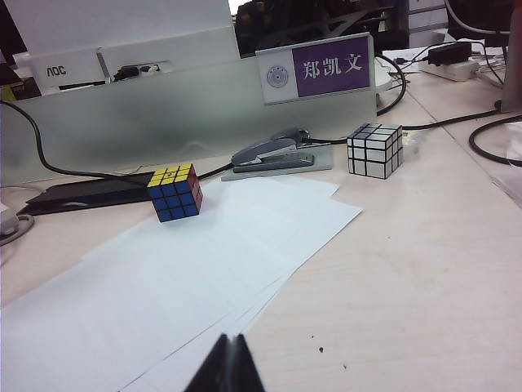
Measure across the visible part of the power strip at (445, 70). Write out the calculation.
Real size ≈ 12.8 cm
Edge pixels: (423, 71), (476, 70)
Size in pixels = √((476 − 423)² + (71 − 70)²) = 53 px
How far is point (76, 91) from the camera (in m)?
0.662
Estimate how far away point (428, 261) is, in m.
0.361
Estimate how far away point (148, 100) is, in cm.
66.5
